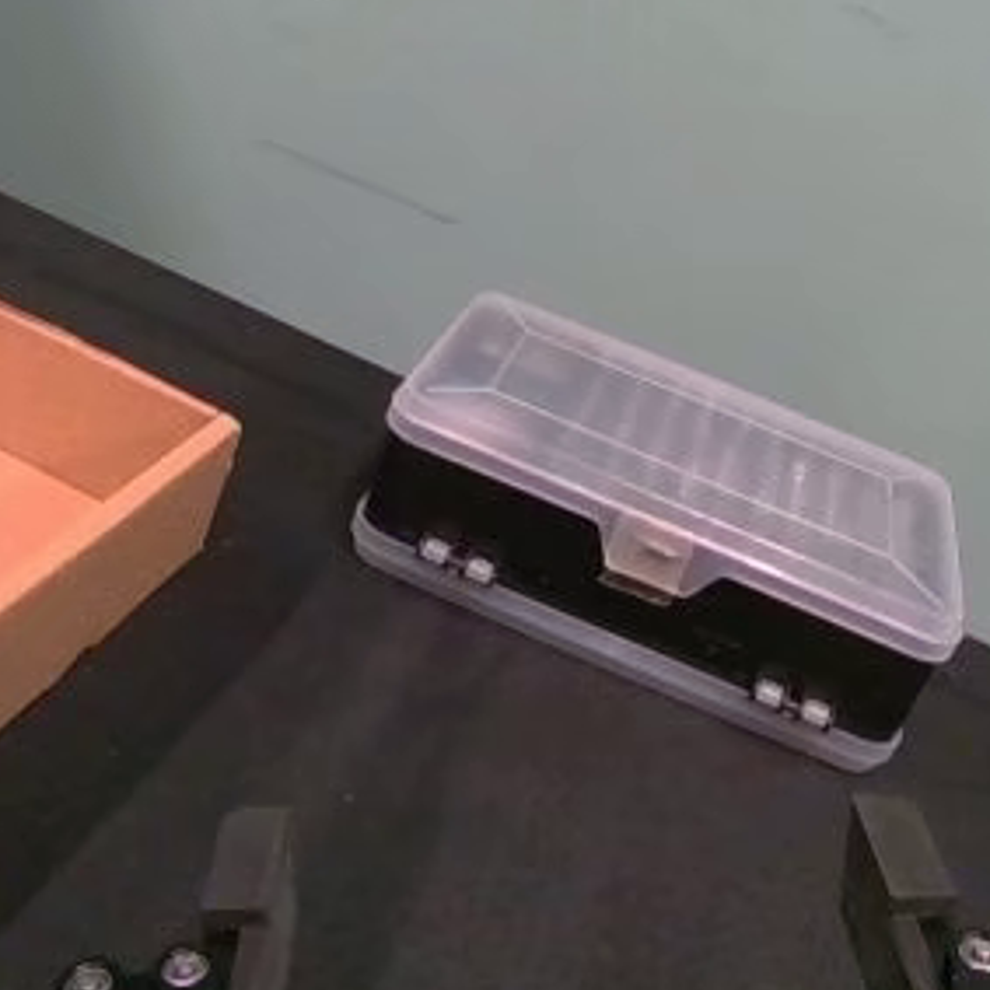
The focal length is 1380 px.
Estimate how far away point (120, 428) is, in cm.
34.7
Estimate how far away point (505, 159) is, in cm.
69.9
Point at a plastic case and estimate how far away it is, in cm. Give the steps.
Position in the image: (680, 460)
Edge pixels: (391, 406), (952, 650)
Size in the image = sqrt((952 - 391)^2 + (650 - 406)^2) = 612 px
Real size: about 15.2 cm
Distance = focal length * real size / size in the image = 1380 * 15.2 / 612 = 34.3 cm
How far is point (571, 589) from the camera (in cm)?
35.8
